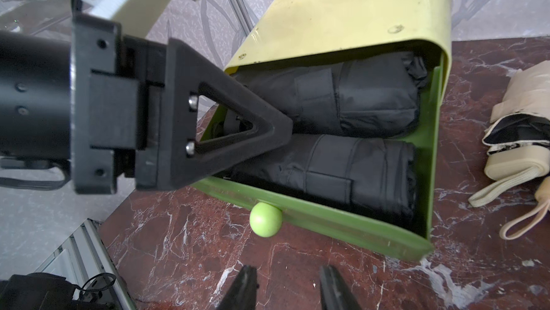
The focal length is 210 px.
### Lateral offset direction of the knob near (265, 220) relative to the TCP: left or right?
left

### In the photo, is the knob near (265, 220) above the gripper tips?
yes

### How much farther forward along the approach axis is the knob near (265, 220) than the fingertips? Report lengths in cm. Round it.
5

